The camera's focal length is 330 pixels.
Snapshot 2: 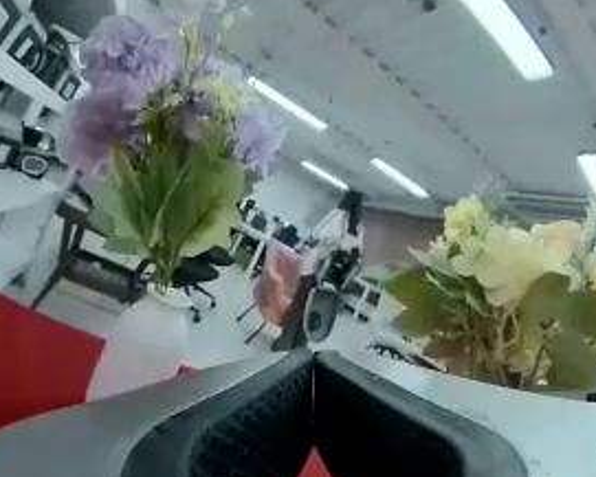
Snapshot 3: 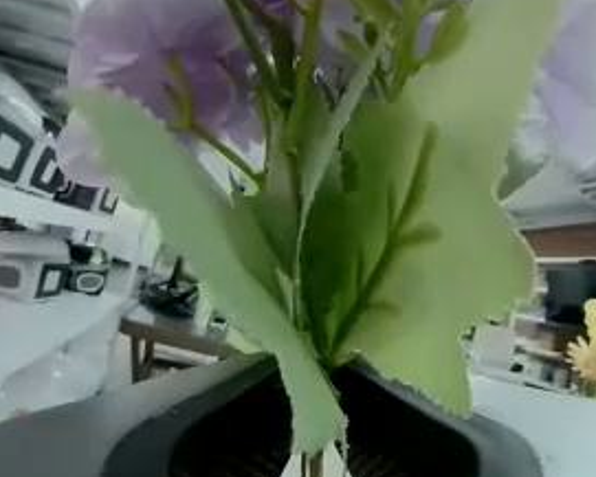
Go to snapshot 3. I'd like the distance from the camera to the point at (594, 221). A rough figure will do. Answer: The point at (594, 221) lies at roughly 376 cm from the camera.
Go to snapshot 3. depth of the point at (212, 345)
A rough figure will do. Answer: The distance from the camera to the point at (212, 345) is 139 cm.
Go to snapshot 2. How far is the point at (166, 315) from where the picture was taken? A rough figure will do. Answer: The range from the camera to the point at (166, 315) is 24 cm.
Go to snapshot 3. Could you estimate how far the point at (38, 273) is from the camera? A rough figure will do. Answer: The point at (38, 273) appears at a camera distance of 106 cm.
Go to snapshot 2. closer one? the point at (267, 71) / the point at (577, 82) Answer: Looking at the point at (267, 71) and the point at (577, 82), the camera sits closer to the point at (577, 82).
